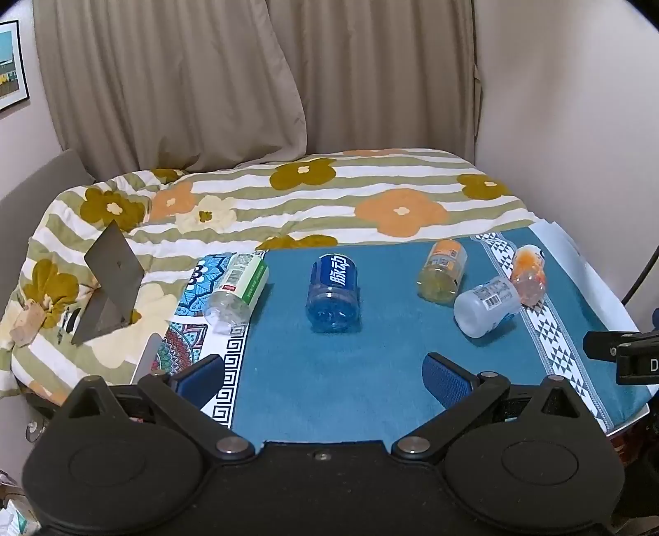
Taking the surface at (341, 414) as the closer one, how much farther is the grey stand seen at (111, 285)? Answer in a sentence. (Use None if it's out of view.)
Relative to the surface at (341, 414), the grey stand seen at (111, 285) is further back by 32.8cm.
Camera distance of the blue cloth seen at (371, 371)? Answer in a sentence. (Use None if it's out of view.)
The estimated depth of the blue cloth seen at (371, 371) from the camera is 34.7cm.
Find a flowered striped quilt. Give the pixel, then the depth in cm. (Use None if it's out of view.)
(330, 198), 102.0cm
